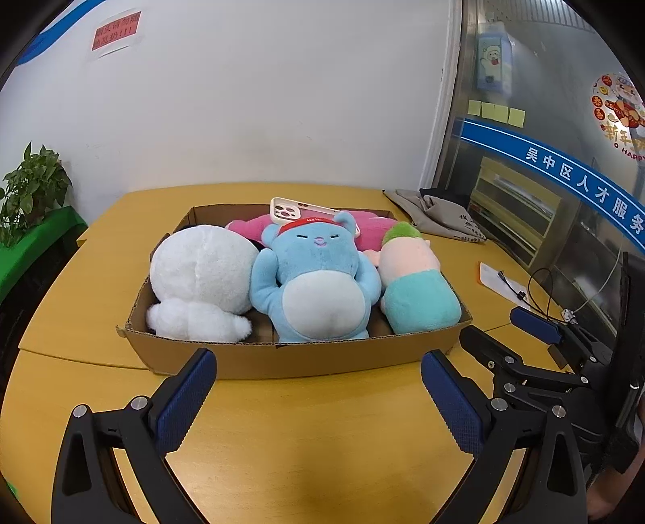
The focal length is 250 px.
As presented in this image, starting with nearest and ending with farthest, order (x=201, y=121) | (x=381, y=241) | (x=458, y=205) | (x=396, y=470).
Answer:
1. (x=396, y=470)
2. (x=381, y=241)
3. (x=201, y=121)
4. (x=458, y=205)

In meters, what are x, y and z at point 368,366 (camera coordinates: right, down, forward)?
(0.064, 0.116, 0.307)

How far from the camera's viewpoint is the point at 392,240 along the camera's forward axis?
1.165ft

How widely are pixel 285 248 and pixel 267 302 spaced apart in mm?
71

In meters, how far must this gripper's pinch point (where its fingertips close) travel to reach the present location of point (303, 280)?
0.160

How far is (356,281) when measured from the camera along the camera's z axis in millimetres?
320

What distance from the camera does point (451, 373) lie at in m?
0.086

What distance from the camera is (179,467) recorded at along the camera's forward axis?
0.173 m

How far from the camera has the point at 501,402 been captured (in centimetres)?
6.4

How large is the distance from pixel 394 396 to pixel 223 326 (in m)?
0.232

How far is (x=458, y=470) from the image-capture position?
7.84 inches

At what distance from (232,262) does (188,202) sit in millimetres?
558

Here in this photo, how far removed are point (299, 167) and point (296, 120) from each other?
0.191 meters

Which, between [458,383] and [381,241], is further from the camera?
[381,241]

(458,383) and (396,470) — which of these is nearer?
(458,383)

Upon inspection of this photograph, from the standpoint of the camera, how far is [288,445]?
224 millimetres

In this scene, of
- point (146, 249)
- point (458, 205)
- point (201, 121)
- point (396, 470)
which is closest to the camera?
point (396, 470)

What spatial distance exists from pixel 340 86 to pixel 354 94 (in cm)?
6.6

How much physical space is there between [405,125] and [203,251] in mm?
986

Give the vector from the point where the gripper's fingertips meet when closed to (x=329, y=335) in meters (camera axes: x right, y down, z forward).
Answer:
(0.012, 0.034, 0.158)

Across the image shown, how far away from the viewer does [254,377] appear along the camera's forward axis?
0.280 meters

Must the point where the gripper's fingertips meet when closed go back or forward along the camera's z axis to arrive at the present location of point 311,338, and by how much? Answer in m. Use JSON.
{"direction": "forward", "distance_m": 0.155}

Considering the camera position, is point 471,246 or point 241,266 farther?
point 471,246

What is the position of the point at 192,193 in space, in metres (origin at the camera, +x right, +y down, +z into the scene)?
(-0.444, -0.292, 0.750)

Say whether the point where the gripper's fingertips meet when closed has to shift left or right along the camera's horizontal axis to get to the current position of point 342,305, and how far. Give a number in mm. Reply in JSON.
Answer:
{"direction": "right", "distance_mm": 26}

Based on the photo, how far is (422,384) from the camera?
304 mm

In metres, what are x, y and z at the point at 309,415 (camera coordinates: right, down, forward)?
(-0.012, 0.160, 0.258)
